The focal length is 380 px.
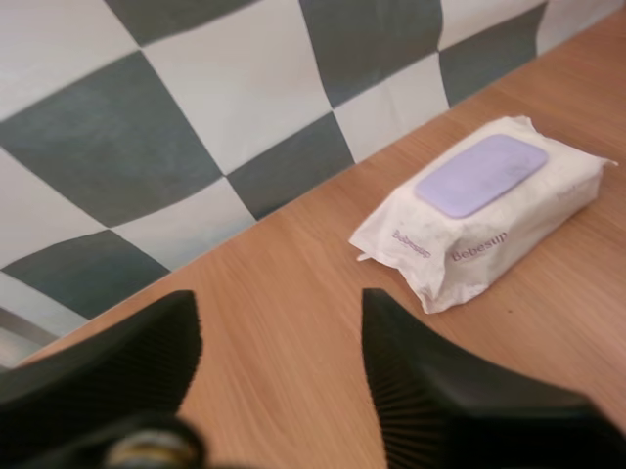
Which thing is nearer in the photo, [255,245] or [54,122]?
[54,122]

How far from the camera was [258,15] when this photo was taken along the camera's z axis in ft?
1.188

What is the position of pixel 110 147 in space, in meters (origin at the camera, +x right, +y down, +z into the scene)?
(-0.215, -0.088, 0.387)

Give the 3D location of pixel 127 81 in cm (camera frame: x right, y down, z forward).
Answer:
(-18.5, -14.5, 36.2)

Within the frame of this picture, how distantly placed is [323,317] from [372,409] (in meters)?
0.102

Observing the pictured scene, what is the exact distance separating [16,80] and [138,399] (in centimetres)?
36.1

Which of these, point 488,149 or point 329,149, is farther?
point 329,149

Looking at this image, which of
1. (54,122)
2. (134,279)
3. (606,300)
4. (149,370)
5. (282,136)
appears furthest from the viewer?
(134,279)

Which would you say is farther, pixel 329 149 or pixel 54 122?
pixel 329 149

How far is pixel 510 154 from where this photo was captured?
0.344 metres

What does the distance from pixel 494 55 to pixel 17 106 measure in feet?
1.803

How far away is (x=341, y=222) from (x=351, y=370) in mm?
180

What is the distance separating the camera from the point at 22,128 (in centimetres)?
34.5

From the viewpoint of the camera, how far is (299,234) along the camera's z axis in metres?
0.469

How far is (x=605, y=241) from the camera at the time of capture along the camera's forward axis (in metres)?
0.347

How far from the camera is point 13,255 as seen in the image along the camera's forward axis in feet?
1.383

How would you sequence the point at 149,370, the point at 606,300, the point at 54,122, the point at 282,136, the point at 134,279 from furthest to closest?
the point at 134,279
the point at 282,136
the point at 54,122
the point at 606,300
the point at 149,370

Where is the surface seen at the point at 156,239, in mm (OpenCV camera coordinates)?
(-206, 9, 479)

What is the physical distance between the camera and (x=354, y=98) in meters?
0.472

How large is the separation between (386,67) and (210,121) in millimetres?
221

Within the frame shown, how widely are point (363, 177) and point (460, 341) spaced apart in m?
0.245

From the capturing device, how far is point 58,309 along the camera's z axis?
1.616ft

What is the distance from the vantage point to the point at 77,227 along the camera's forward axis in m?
0.428
